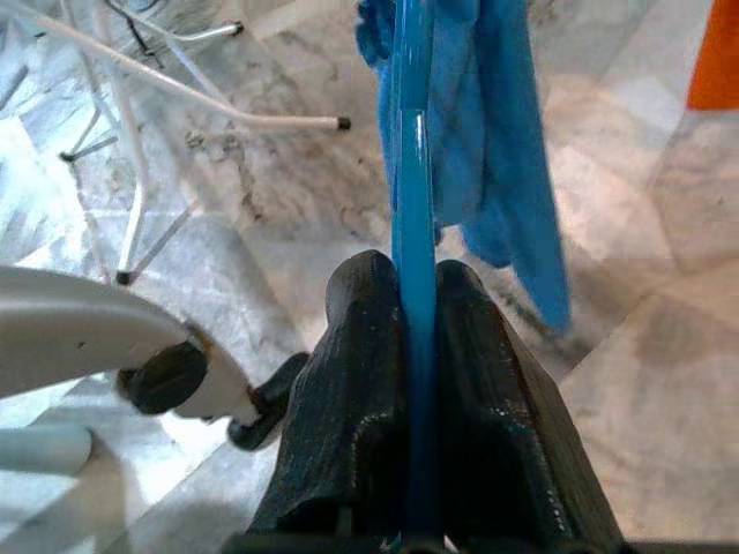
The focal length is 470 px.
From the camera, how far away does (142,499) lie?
0.78m

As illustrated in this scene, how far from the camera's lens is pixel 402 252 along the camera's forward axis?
81 mm

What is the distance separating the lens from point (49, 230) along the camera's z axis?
3.701 ft

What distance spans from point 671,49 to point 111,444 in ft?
4.25

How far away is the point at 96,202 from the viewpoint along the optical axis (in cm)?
112.4

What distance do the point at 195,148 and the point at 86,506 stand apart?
772 mm

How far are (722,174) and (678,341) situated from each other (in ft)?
1.02

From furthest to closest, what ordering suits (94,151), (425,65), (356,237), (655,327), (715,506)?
1. (94,151)
2. (356,237)
3. (655,327)
4. (715,506)
5. (425,65)

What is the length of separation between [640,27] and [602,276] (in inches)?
22.21

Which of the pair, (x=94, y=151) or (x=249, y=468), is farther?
(x=94, y=151)

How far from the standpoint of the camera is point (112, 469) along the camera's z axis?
32.38 inches

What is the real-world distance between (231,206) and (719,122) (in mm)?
939

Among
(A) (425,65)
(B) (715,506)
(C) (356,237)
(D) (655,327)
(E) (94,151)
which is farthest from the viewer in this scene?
(E) (94,151)

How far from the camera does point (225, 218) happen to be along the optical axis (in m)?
0.99

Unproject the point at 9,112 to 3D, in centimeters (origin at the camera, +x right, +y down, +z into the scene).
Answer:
(-109.8, -49.2, 141.1)

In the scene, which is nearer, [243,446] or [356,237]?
[243,446]

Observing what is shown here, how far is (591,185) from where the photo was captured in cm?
82.1

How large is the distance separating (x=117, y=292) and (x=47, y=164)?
1.11 metres

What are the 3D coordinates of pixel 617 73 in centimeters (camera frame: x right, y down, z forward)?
(48.3, -39.2, 90.3)

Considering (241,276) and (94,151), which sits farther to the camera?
(94,151)

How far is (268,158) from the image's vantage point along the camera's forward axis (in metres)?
1.03

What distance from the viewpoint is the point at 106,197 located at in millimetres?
1120

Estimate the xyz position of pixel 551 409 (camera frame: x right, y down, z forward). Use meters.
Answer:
(0.024, 0.018, 0.062)
